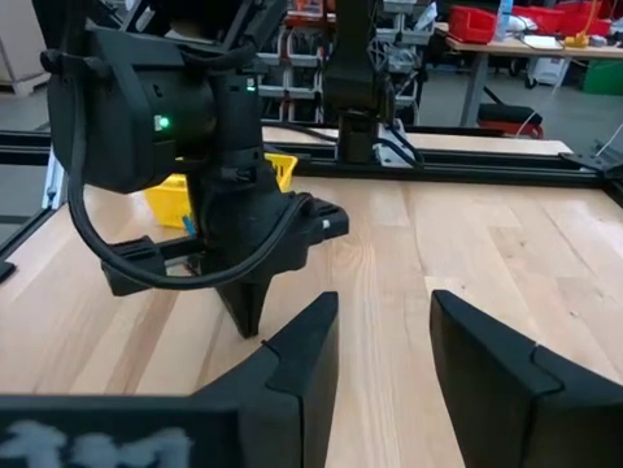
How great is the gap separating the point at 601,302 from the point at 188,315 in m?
0.39

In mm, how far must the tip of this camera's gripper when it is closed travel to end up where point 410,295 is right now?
299

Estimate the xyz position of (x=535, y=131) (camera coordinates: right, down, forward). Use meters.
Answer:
(1.398, -0.637, 2.490)

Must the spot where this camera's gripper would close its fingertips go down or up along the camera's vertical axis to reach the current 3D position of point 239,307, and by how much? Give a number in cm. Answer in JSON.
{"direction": "down", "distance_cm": 3.9}

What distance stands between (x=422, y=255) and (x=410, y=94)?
1909mm

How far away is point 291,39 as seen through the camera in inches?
80.67

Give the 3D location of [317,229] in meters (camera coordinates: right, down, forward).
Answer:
(0.005, -0.003, 0.291)

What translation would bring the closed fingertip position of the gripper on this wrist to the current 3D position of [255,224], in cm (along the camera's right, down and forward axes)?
(-5.4, -2.5, 16.1)

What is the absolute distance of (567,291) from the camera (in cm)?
39.7

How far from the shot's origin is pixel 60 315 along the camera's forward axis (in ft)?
1.22

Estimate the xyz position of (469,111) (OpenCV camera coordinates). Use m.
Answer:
(0.961, -0.747, 2.464)

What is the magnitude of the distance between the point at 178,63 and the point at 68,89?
5.4cm

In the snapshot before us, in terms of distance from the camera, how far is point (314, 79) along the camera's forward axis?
2096 millimetres

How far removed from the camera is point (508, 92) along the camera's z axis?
386.9 centimetres

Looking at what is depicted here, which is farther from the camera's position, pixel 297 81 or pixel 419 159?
pixel 297 81

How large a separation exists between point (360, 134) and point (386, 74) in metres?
0.09

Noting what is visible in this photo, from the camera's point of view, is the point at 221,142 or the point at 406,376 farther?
the point at 406,376

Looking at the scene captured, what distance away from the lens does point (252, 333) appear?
0.35 m

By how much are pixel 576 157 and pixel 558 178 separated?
0.08 meters

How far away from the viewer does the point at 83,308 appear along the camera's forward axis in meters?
0.38

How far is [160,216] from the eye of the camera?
47.7cm

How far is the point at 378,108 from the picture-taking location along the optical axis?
1.793 ft

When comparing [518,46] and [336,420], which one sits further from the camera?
[518,46]

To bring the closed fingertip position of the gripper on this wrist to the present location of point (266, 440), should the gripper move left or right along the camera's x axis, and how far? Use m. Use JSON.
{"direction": "left", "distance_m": 0.024}

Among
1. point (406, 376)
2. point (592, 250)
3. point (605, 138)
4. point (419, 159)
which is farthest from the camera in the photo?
point (605, 138)

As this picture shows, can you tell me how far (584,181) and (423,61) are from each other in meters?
1.72

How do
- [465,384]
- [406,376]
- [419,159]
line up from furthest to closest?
[419,159] → [406,376] → [465,384]
